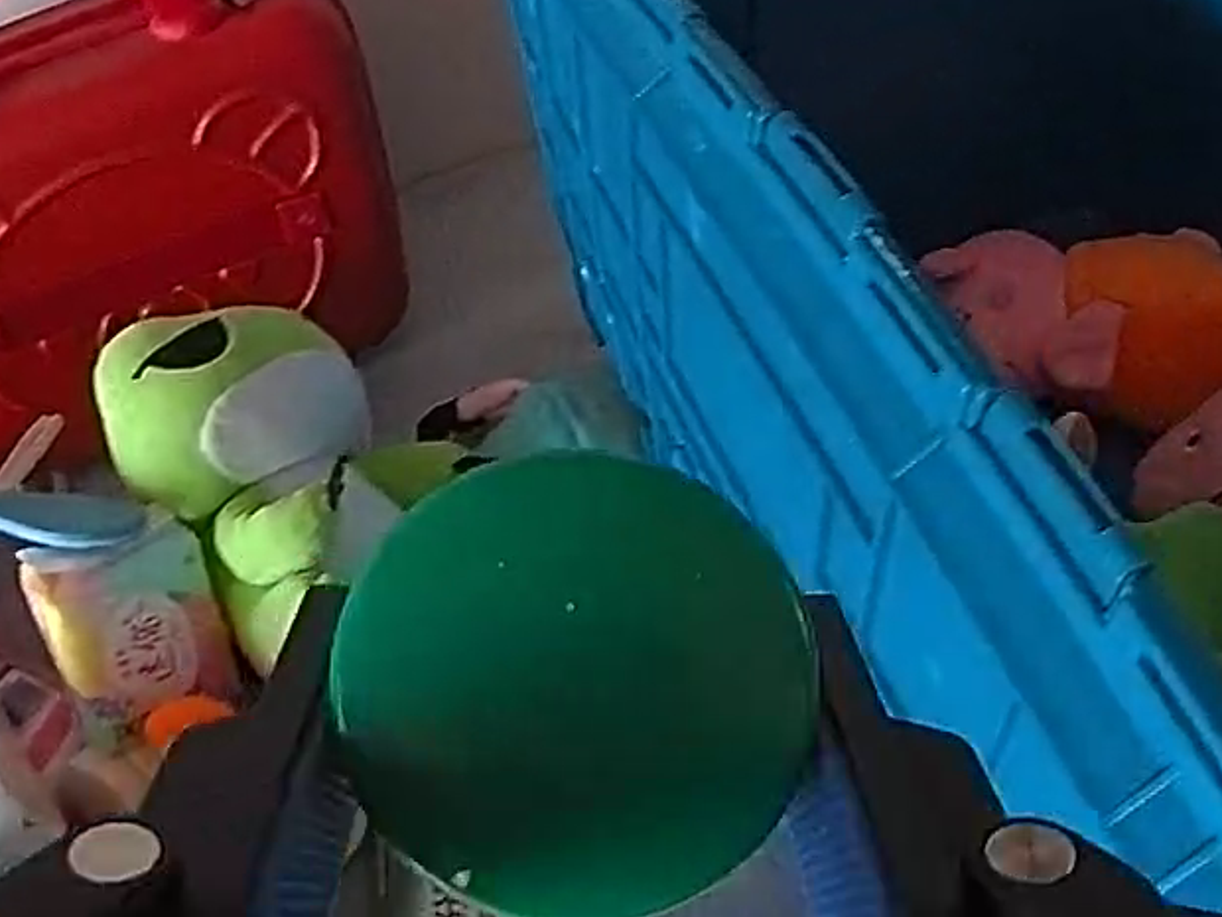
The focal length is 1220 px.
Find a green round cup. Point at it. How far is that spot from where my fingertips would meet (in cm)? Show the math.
Where the fingertips would meet: at (557, 633), depth ≈ 13.1 cm
Green round cup: at (572, 659), depth ≈ 9.3 cm
Ahead = object depth - fingertip depth = 9.3 - 13.1 = -3.8 cm
Right of the fingertips ≈ 0.1 cm
Down from the fingertips ≈ -0.8 cm
Distance = sqrt(ahead^2 + right^2 + down^2) = sqrt((-3.8)^2 + 0.1^2 + (-0.8)^2) = 3.9 cm
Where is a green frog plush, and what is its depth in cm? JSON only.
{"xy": [247, 419], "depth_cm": 49.7}
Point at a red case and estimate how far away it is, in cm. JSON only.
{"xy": [107, 206], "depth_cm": 57.3}
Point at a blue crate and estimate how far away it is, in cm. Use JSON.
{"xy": [759, 243], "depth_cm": 33.1}
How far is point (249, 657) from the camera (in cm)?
49.8
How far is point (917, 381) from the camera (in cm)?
27.2
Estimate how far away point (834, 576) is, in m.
0.32
